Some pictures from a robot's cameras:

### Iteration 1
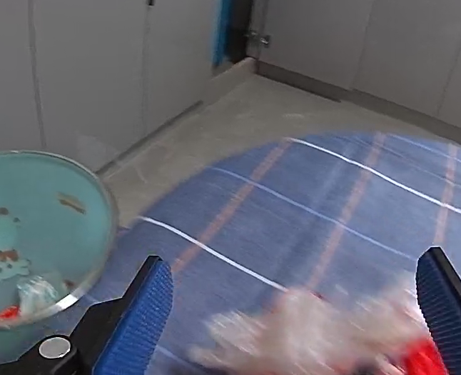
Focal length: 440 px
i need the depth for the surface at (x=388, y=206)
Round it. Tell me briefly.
About 0.4 meters from the camera.

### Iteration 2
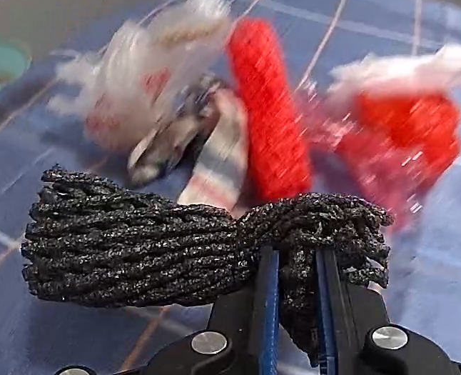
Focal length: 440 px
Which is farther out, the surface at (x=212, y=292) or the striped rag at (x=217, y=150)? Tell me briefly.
I think the striped rag at (x=217, y=150).
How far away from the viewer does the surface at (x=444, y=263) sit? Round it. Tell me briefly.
About 0.2 meters.

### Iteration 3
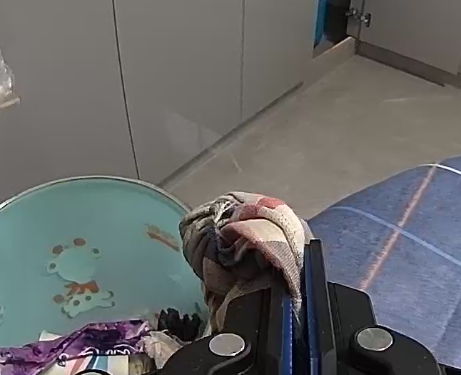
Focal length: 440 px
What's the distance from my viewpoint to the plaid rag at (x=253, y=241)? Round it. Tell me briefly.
About 0.1 meters from the camera.
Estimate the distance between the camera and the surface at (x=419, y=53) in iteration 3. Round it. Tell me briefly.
Approximately 1.7 meters.
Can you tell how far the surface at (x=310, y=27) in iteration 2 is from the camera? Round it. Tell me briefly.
The surface at (x=310, y=27) in iteration 2 sits about 0.4 meters away.
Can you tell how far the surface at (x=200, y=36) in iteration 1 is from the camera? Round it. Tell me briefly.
I'd say 1.5 meters.
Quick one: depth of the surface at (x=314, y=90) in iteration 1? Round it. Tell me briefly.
It's roughly 2.0 meters from the lens.
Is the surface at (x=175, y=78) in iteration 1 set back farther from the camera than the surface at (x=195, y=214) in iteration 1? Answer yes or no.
Yes.
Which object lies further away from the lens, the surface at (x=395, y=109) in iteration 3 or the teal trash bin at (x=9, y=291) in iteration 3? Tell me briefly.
It would be the surface at (x=395, y=109) in iteration 3.
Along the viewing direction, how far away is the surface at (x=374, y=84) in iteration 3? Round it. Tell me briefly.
1.7 meters.
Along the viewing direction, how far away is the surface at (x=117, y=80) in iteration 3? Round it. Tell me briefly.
That's 0.9 meters.
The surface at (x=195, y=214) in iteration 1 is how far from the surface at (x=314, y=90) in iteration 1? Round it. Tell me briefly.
Approximately 1.7 meters.
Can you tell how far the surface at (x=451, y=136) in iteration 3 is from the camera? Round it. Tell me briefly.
It's about 1.4 meters away.
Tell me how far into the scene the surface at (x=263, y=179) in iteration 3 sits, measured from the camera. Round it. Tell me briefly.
Roughly 1.3 meters from the viewpoint.
